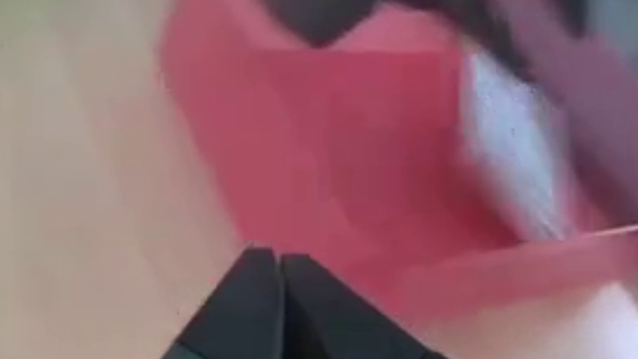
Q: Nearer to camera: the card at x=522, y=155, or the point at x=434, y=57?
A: The card at x=522, y=155 is nearer.
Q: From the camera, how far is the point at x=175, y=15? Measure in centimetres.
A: It's about 34.2 cm away.
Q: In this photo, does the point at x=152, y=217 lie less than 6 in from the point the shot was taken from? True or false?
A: False
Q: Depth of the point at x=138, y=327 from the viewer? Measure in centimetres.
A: Depth: 26.8 cm.
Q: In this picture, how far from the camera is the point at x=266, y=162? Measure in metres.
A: Somewhere near 0.291 m.
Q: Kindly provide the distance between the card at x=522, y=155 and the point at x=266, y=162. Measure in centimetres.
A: Somewhere around 16.2 cm.
